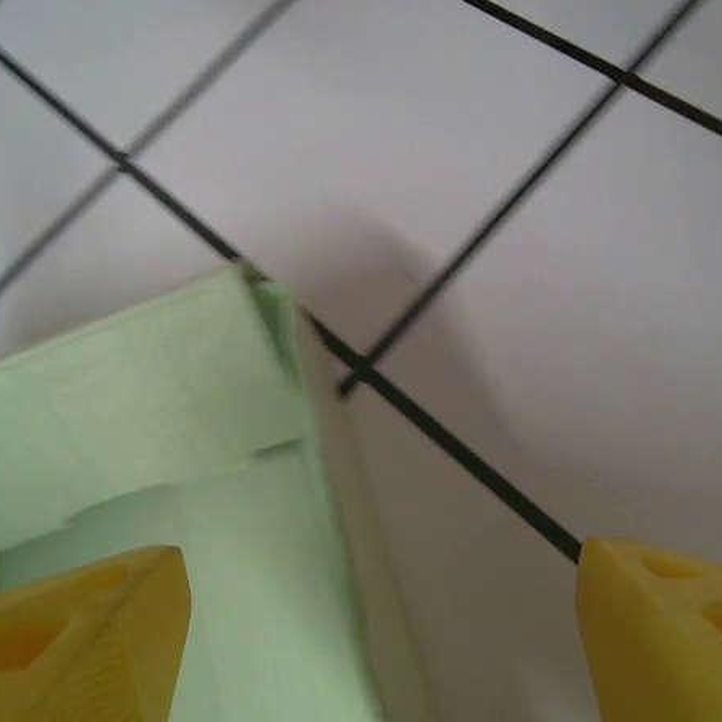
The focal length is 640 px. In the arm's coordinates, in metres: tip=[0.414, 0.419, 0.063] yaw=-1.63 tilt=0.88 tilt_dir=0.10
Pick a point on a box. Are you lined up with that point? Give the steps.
Box: at (157, 415)
Where the gripper would land if it went straight down: (420, 586)
Offset right in the image ≈ -0.049 m
Offset up in the image ≈ 0.033 m
Image right, in the arm's axes = (cos(yaw), sin(yaw)) = (cos(-1.63), sin(-1.63)) = (-0.059, -0.998)
Image up, in the arm's axes = (-sin(yaw), cos(yaw)) = (0.998, -0.059)
Move = offset right × image right + offset up × image up = -0.049 × (-0.059, -0.998) + 0.033 × (0.998, -0.059) = (0.036, 0.047) m
New position = tip + move = (0.414, 0.419) + (0.036, 0.047) = (0.450, 0.466) m
Distance to move = √(0.036² + 0.047²) = 0.059 m
Lined up (within 0.02 m)? 0.059 ≥ 0.02, so no
